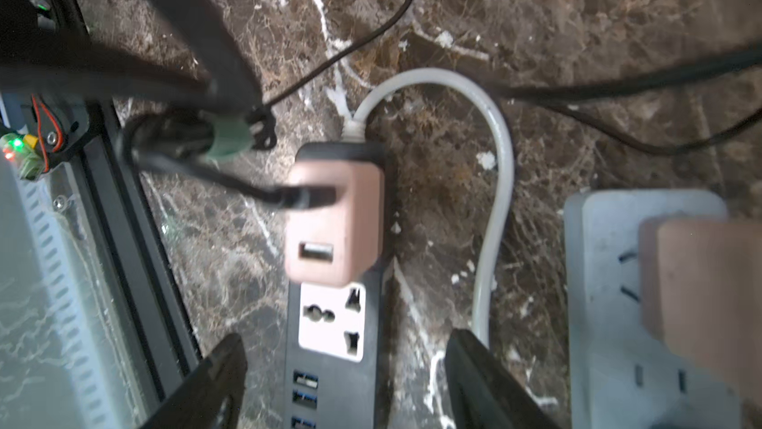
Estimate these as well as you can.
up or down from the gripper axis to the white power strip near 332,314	down
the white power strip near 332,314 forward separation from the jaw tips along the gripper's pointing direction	45 millimeters
